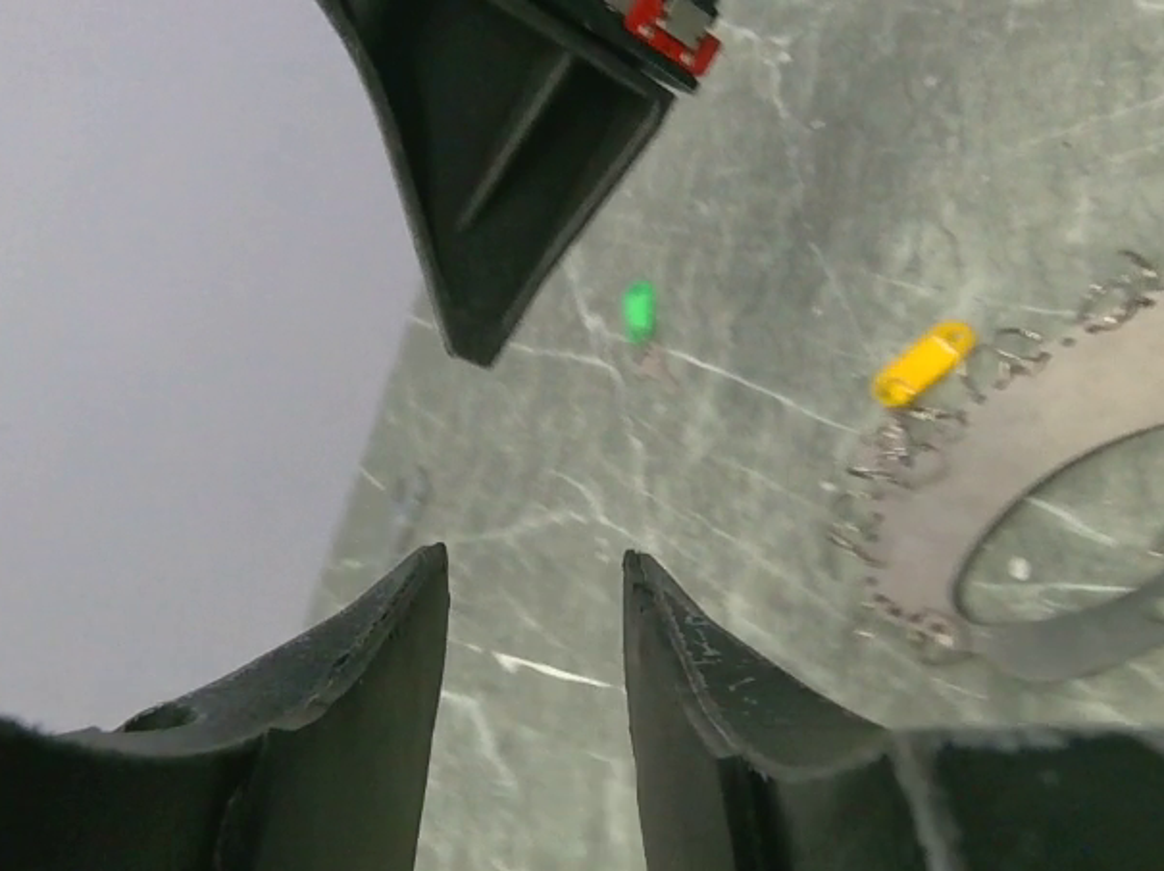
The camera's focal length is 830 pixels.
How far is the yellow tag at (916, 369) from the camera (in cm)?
35.1
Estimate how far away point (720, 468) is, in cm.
44.0
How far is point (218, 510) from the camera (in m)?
0.678
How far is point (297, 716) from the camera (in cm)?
7.7
